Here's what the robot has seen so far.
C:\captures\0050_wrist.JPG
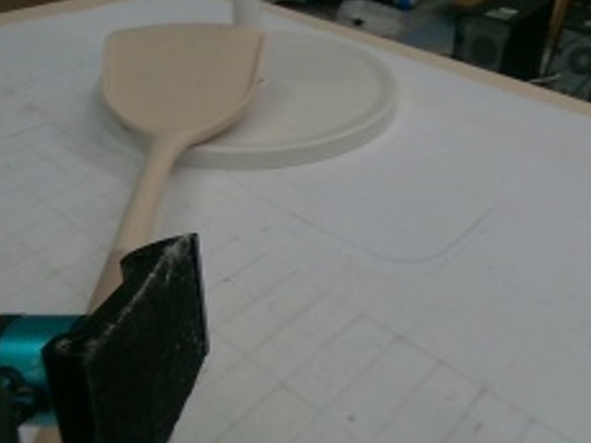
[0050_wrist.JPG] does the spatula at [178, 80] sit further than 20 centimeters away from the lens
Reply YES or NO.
YES

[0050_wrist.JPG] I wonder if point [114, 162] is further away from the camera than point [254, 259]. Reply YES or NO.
YES

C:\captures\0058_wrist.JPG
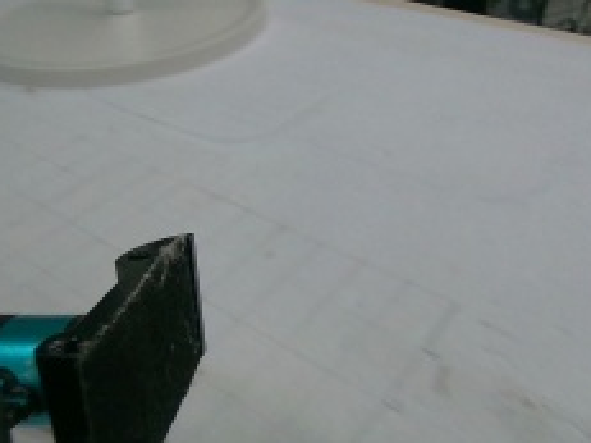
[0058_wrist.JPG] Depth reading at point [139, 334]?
7.8 centimeters

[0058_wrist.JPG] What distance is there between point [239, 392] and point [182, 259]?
8.4 centimeters

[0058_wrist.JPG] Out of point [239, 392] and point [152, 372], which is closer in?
Point [152, 372]

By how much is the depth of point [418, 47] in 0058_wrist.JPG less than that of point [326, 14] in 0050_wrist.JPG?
228.7 centimeters

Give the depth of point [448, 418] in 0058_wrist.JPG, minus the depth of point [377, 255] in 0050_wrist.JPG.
-10.9 centimeters

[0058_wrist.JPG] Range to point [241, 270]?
21.2 centimeters

